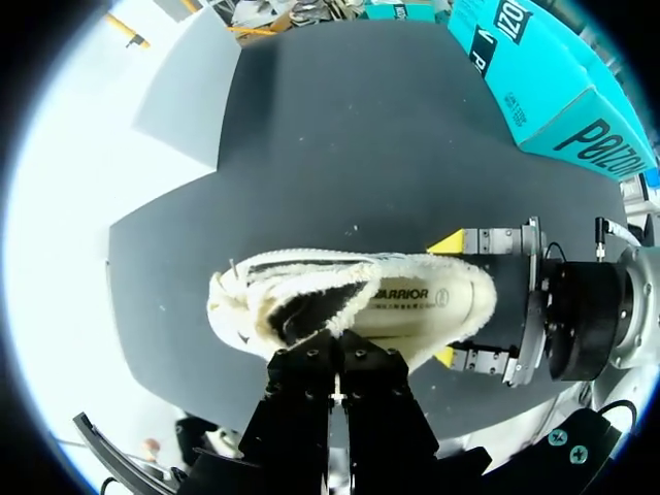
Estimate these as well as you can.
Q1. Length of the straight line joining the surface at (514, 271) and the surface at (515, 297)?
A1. 3.0 centimeters

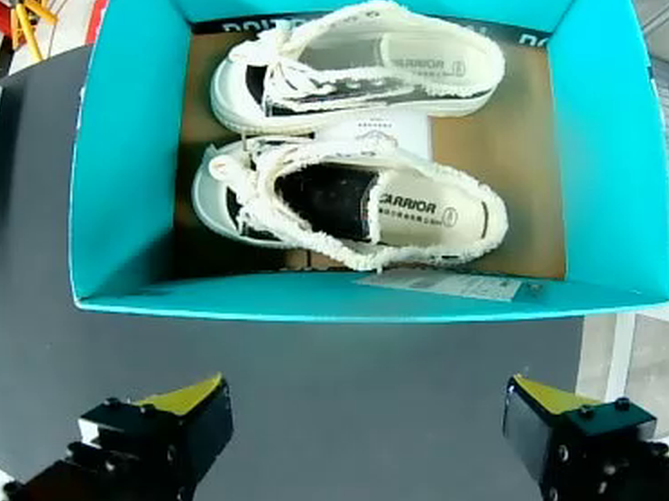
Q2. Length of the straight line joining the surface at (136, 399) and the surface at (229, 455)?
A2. 12.5 centimeters

